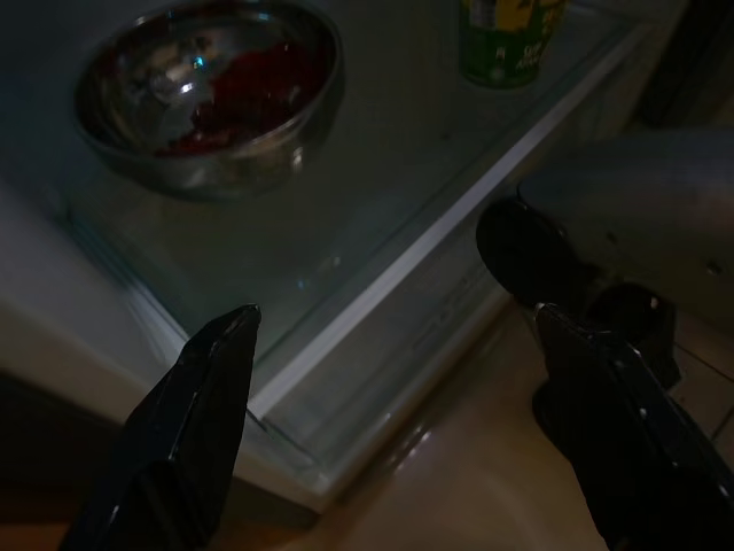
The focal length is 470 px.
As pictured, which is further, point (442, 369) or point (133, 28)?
point (442, 369)

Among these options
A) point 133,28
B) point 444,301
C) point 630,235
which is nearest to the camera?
point 630,235

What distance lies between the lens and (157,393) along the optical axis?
0.075 meters

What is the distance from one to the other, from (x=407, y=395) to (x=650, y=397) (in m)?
0.536

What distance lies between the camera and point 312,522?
1.795 ft

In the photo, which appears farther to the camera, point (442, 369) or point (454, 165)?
point (442, 369)

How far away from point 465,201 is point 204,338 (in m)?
0.315

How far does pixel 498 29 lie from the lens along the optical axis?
34.4 centimetres

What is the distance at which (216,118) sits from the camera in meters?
0.373

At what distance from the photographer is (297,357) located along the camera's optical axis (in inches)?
12.18

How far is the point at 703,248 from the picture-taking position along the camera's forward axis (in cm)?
22.7

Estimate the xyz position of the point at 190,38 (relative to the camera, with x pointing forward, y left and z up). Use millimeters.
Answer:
(374, 145, 190)

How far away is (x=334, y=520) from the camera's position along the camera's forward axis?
1.874ft

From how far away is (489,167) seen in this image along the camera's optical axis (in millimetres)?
391

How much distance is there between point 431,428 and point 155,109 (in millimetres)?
496

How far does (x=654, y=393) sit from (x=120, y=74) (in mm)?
398

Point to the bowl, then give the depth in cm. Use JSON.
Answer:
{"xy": [207, 93], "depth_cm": 37.8}

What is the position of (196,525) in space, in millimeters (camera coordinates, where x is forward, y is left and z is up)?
(72, 27, -39)
